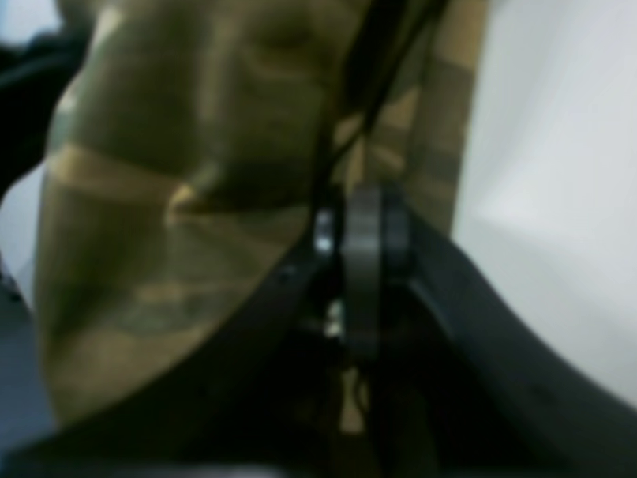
Quick one: depth of the spot at pixel (x=244, y=362)?
A: 121 mm B: 66 mm C: 36 mm
B
Which is nearest the camera out of the spot at pixel (x=503, y=330) and the spot at pixel (x=394, y=239)?
A: the spot at pixel (x=394, y=239) B: the spot at pixel (x=503, y=330)
B
How far is the spot at pixel (x=503, y=330) located from the spot at pixel (x=394, y=239)?
A: 31 mm B: 21 mm C: 14 mm D: 46 mm
A
Do you think the spot at pixel (x=420, y=257) or the spot at pixel (x=20, y=246) is closer to the camera?
A: the spot at pixel (x=20, y=246) B: the spot at pixel (x=420, y=257)
B
